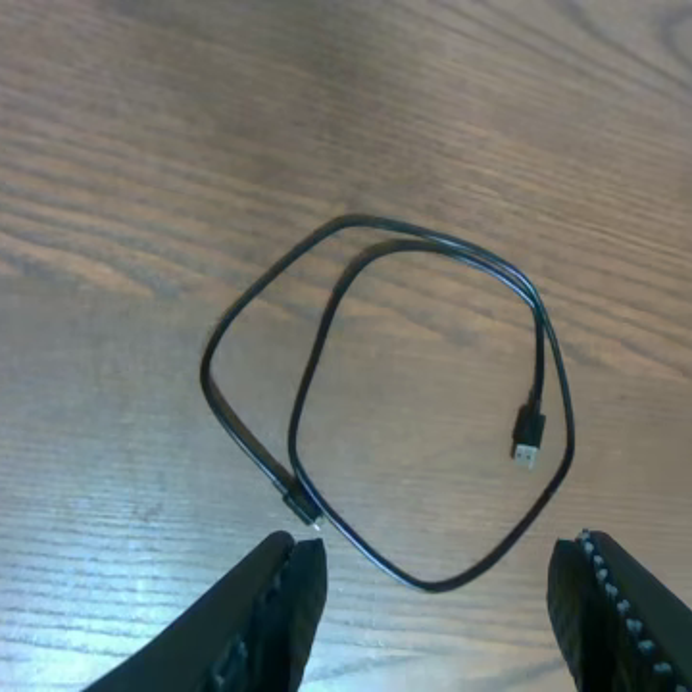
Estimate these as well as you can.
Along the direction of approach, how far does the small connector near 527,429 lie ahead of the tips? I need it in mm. 250 millimetres
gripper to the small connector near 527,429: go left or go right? Right
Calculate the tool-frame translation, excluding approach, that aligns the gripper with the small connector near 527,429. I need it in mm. Right 53 millimetres, down 141 millimetres
